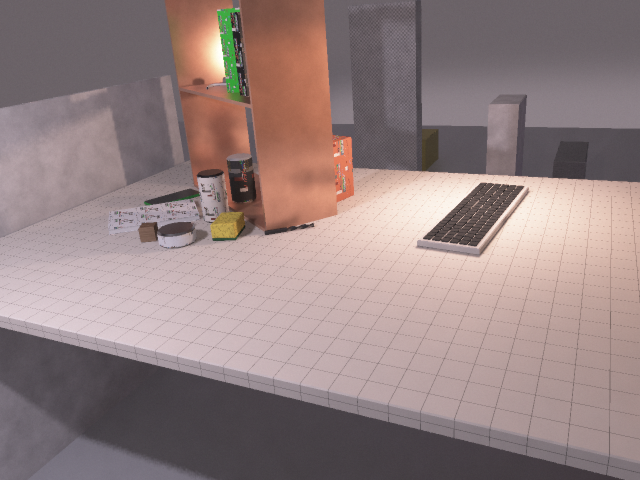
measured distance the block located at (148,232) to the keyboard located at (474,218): 74 centimeters
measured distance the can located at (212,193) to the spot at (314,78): 37 centimeters
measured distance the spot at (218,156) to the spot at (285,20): 63 centimeters
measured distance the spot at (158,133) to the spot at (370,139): 154 centimeters
